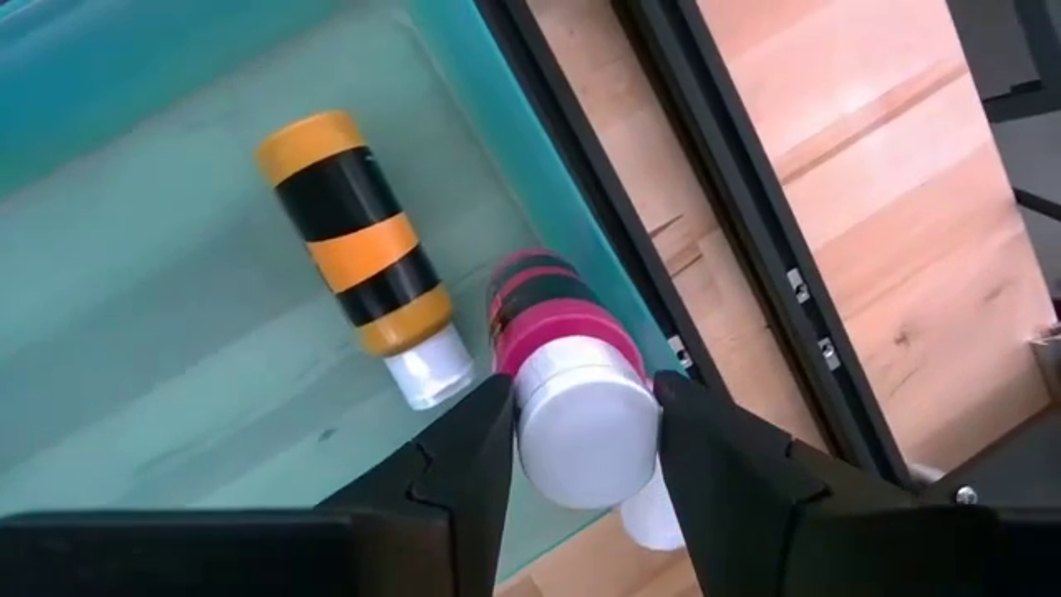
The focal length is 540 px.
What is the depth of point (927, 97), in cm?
23.6
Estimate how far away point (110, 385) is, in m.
0.189
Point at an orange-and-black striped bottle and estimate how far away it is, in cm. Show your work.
Pixel: (315, 156)
Endpoints: (329, 283), (415, 234)
Size in the image = sqrt((415 - 329)**2 + (283 - 234)**2) = 99 px
Real size ~ 3.2 cm
Distance = focal length * real size / size in the image = 540 * 3.2 / 99 = 17.5 cm
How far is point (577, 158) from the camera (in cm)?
19.8
